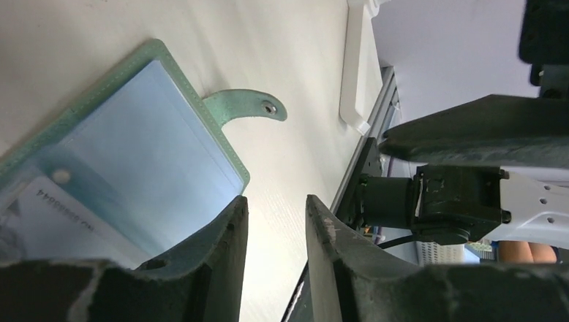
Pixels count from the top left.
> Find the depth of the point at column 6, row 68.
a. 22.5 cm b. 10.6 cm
b.
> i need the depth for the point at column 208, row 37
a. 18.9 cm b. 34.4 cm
a.
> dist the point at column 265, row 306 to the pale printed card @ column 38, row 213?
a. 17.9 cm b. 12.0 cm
a.
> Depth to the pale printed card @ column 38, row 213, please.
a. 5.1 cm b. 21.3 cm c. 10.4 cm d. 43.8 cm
c.
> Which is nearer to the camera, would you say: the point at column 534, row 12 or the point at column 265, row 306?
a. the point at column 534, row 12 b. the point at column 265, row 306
a.
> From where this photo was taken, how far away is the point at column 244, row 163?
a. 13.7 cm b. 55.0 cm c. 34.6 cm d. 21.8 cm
d.
